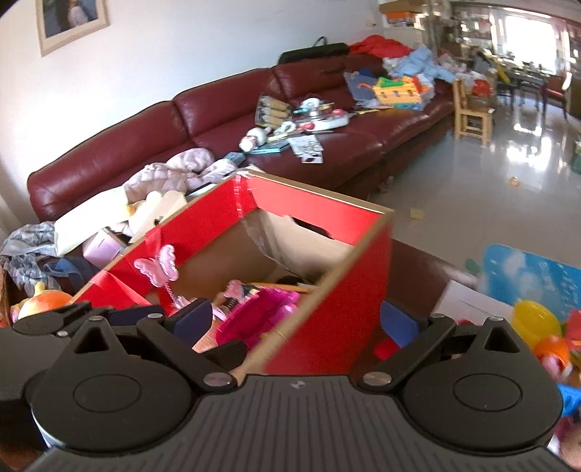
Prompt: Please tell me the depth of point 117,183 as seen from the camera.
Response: ~108 centimeters

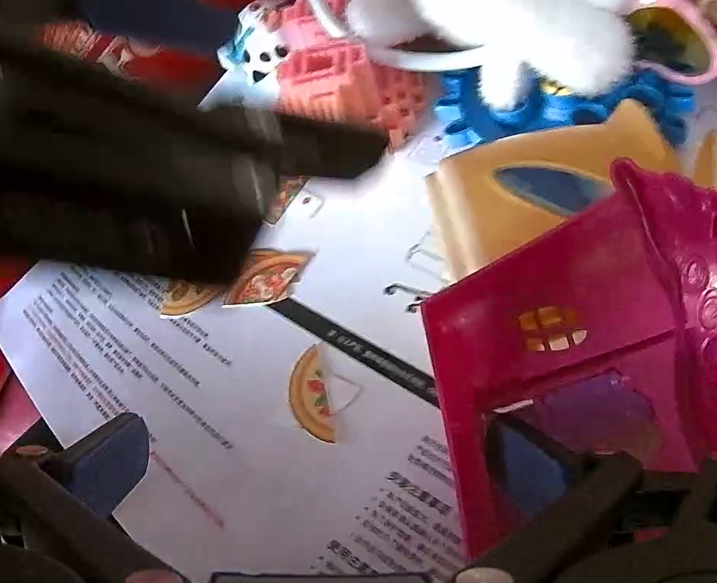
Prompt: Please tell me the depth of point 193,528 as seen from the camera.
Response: ~20 centimeters

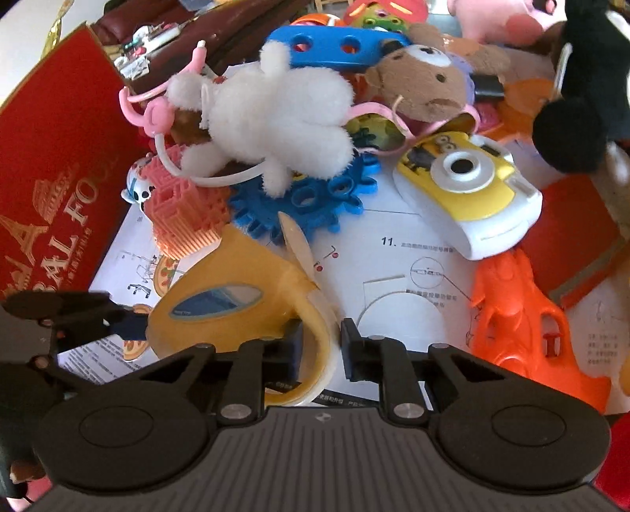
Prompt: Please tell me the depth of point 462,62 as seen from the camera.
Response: ~16 centimeters

